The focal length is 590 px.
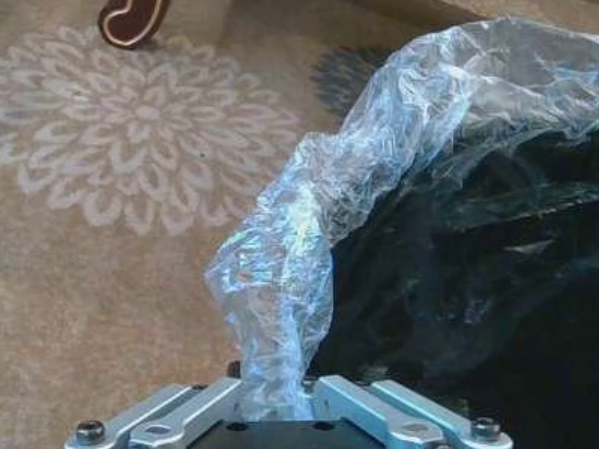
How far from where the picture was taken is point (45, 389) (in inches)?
19.22

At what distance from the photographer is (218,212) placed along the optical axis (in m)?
0.709

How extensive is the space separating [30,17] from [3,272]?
488 millimetres

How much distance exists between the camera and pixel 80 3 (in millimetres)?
931

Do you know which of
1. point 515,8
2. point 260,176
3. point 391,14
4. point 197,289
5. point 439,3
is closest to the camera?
point 197,289

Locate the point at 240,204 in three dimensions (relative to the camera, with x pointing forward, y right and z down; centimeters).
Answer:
(73.2, -7.3, -2.4)

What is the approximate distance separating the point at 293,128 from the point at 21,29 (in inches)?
16.66

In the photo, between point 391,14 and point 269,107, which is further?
point 391,14

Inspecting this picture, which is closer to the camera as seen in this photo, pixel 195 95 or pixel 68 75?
pixel 68 75

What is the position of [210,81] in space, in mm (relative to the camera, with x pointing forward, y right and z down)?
(897, -135, -217)

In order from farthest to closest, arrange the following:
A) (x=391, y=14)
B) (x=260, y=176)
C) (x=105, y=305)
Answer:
(x=391, y=14) → (x=260, y=176) → (x=105, y=305)

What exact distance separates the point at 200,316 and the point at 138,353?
78 millimetres

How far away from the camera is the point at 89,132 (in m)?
0.729

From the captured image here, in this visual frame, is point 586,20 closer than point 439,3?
No

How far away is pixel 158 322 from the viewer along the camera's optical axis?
22.67 inches

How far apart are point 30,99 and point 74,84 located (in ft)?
0.232

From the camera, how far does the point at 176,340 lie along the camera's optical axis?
568 millimetres

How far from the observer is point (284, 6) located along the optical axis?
116.7 cm

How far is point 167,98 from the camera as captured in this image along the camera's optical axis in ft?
2.737

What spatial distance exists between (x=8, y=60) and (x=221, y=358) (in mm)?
517

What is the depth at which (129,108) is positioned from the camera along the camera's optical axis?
789 millimetres

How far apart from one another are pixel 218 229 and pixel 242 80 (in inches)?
13.12

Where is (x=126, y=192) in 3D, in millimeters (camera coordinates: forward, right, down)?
(679, -202, -37)
